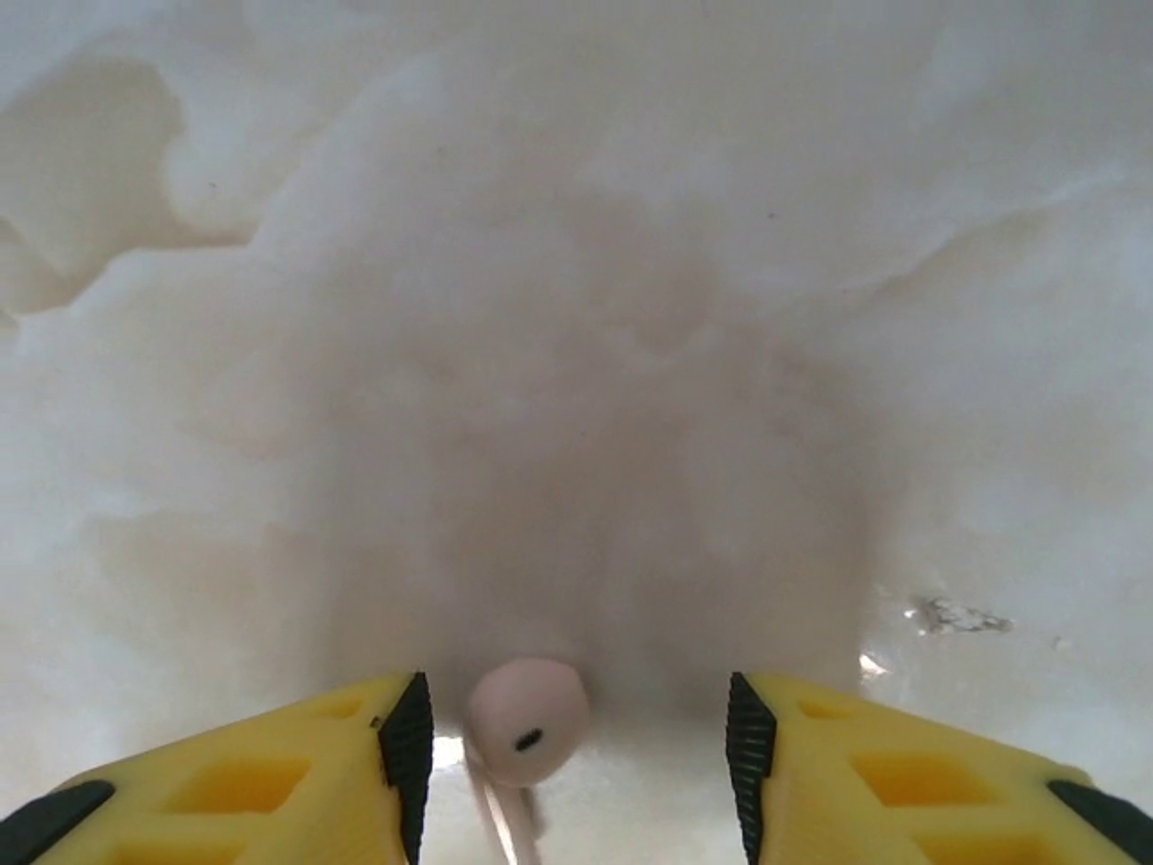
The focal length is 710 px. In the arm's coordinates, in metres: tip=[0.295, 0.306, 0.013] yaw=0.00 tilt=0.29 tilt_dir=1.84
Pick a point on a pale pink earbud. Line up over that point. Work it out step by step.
Pale pink earbud: at (526, 719)
Going straight down, the gripper lands at: (581, 707)
Offset right in the picture ~ -0.007 m
Offset up in the picture ~ 0.001 m
Picture right, in the arm's axes = (cos(yaw), sin(yaw)) = (cos(0.00), sin(0.00)) = (1.000, 0.000)
Picture up, in the arm's axes = (-sin(yaw), cos(yaw)) = (0.000, 1.000)
Move = offset right * picture right + offset up * picture up = -0.007 * (1.000, 0.000) + 0.001 * (0.000, 1.000) = (-0.007, 0.001) m
Goal = tip + move = (0.295, 0.306) + (-0.007, 0.001) = (0.288, 0.307) m
Distance to move = sqrt((-0.007)**2 + 0.001**2) = 0.007 m
Lined up before the move (within 0.02 m)? 0.007 < 0.02, so yes
